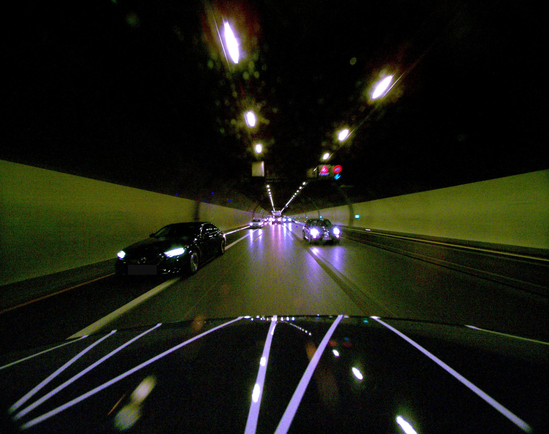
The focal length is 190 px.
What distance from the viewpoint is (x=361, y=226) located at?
2297cm

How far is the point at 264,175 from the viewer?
2030cm

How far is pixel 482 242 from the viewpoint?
9282 millimetres

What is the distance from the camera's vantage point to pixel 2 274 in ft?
14.9

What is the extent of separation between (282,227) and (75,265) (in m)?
23.5

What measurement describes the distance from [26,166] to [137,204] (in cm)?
429

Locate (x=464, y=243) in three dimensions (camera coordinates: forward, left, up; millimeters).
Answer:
(9589, -9377, -1199)

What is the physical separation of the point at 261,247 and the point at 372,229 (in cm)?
1381

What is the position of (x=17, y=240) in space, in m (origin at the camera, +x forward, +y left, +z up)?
(4.96, 6.65, -0.54)

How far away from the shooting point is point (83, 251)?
6508mm

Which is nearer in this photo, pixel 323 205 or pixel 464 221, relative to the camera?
pixel 464 221

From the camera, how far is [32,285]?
495 centimetres

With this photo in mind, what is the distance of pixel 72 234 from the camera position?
6.30 meters

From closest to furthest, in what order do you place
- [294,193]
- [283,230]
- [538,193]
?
[538,193] < [283,230] < [294,193]

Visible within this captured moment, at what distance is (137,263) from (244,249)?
5912 mm

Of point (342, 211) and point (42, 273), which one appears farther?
point (342, 211)

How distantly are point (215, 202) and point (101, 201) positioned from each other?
1275 cm

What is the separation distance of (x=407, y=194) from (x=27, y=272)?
19.2m

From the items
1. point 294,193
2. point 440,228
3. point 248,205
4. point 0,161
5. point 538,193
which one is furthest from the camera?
point 294,193

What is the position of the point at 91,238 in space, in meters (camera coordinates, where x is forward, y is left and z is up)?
(6.90, 6.61, -0.69)

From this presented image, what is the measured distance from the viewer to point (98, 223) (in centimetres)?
727

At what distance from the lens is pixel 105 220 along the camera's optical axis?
7.57 metres

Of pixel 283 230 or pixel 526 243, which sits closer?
pixel 526 243
